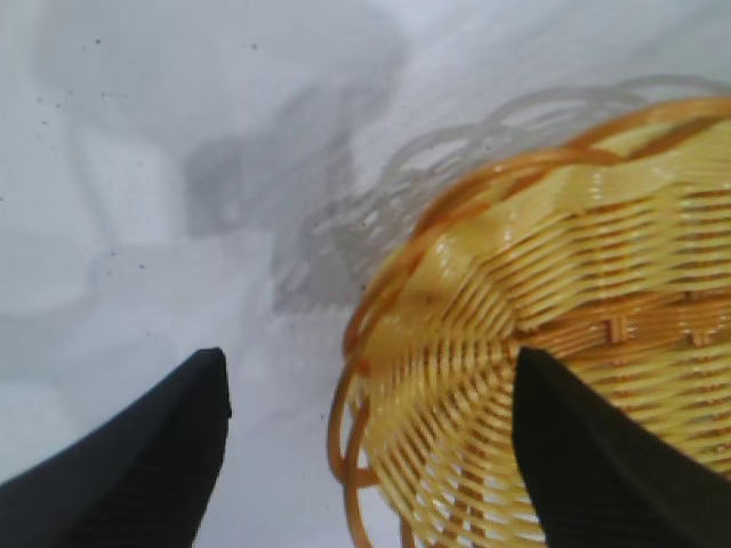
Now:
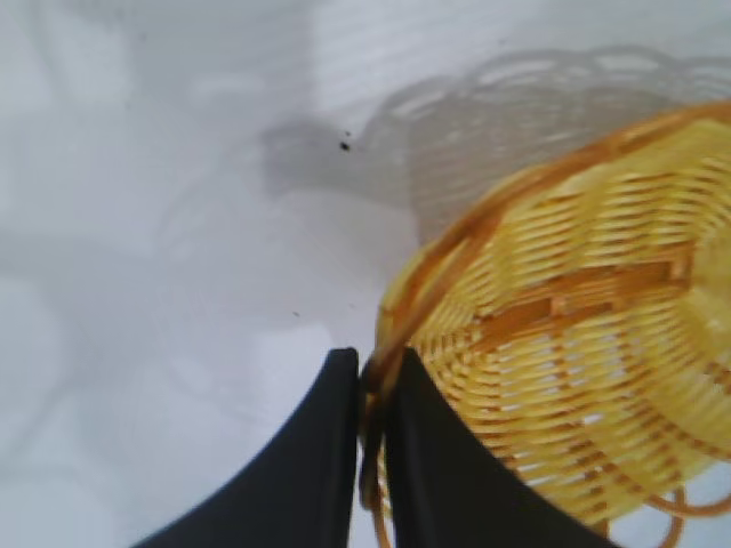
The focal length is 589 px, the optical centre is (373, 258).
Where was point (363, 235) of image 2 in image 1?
hidden
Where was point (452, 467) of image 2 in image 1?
on the gripper
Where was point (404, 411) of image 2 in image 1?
on the gripper
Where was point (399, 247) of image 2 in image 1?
hidden
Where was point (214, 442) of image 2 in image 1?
out of view
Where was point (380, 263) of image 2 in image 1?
hidden
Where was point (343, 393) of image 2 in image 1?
on the gripper
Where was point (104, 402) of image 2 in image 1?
out of view
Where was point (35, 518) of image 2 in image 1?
out of view
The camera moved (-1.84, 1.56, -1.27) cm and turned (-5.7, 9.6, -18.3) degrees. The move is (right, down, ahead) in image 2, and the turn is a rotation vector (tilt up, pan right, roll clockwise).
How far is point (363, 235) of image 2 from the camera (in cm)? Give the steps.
Match in image 1: hidden, so can't triangulate
Estimated depth ≈ 19.9 cm
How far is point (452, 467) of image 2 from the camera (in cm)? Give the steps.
Match in image 1: it moves with the camera, so can't triangulate
Estimated depth ≈ 7.9 cm
